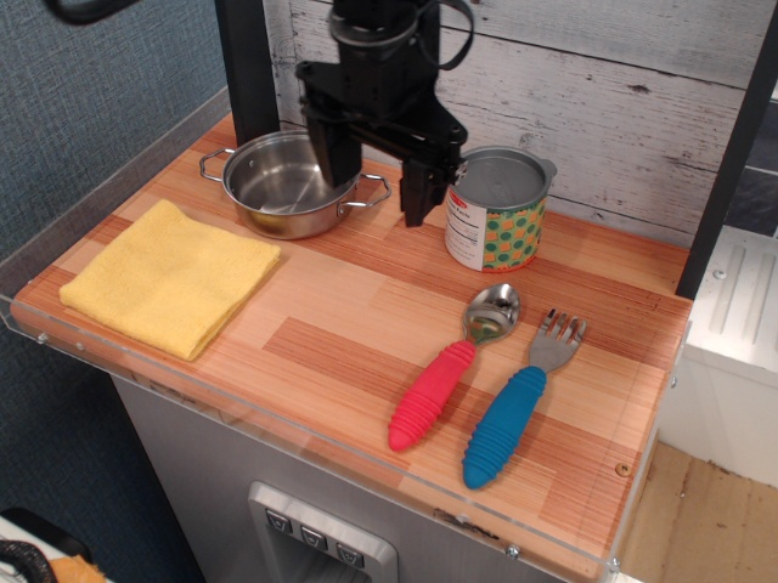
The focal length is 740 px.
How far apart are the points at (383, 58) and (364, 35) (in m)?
0.01
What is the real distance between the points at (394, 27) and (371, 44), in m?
0.01
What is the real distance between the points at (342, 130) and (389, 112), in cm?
4.7
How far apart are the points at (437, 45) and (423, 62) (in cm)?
1.2
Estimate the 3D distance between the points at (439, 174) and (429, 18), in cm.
7.3
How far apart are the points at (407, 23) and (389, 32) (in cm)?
1.2
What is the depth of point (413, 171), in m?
0.36
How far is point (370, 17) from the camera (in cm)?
31.8
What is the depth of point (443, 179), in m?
0.37
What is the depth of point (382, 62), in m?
0.33
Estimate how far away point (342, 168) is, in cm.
42.0
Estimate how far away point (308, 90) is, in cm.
39.2
